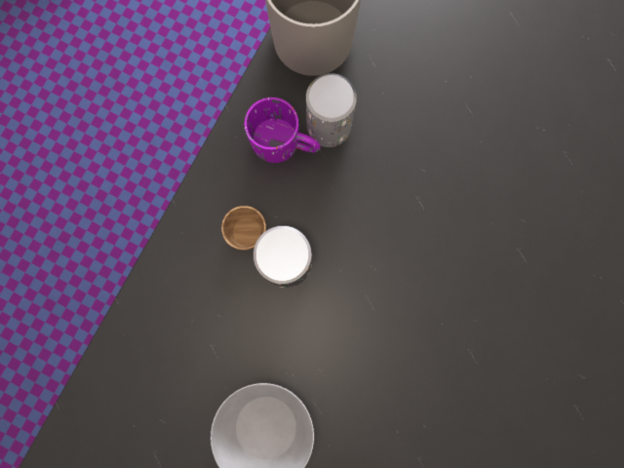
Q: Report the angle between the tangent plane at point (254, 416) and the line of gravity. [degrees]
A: 90
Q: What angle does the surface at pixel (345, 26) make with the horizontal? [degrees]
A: 89
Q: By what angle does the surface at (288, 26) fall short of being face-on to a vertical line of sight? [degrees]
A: 90
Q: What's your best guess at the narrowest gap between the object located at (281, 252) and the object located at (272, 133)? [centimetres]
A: 11
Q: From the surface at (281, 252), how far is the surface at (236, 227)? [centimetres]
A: 14
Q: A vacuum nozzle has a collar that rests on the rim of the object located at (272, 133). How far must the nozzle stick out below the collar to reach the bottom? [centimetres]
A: 7
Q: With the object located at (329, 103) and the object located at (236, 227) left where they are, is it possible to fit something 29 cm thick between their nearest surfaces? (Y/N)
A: N
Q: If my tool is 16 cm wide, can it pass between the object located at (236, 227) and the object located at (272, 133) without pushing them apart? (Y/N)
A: N
